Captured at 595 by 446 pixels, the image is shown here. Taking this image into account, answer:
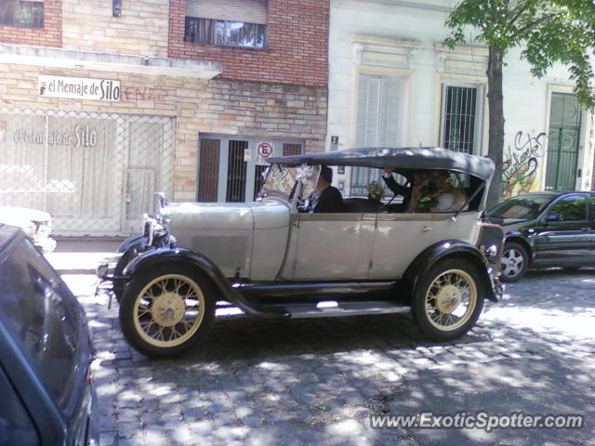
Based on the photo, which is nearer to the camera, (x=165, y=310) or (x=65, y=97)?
(x=165, y=310)

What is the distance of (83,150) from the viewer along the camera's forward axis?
1280 cm

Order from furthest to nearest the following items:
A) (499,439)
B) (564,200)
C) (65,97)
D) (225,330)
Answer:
(65,97), (564,200), (225,330), (499,439)

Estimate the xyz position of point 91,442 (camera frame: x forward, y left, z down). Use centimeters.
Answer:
(217, 75, 80)

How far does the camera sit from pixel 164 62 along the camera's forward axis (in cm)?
1170

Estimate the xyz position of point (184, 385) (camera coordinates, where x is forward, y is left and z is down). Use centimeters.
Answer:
(470, 89, 128)

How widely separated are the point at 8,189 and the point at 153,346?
903cm

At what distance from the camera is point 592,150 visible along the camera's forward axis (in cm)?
1653

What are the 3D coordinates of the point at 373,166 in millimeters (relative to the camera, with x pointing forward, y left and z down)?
(6191, -789, -586)

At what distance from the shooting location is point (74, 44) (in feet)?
40.2

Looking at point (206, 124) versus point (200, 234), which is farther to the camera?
point (206, 124)

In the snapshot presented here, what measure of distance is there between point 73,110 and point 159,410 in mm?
9733

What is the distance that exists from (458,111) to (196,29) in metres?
6.78

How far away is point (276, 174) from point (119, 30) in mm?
7686

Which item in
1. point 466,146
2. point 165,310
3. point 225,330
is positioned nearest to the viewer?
point 165,310

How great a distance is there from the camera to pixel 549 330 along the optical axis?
6.71 m

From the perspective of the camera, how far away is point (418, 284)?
5938mm

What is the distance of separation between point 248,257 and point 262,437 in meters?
2.14

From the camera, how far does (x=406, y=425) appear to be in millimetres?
4102

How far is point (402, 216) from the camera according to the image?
241 inches

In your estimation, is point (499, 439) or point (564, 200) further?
point (564, 200)

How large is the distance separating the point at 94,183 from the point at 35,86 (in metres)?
2.27

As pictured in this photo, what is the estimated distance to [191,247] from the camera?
18.1ft
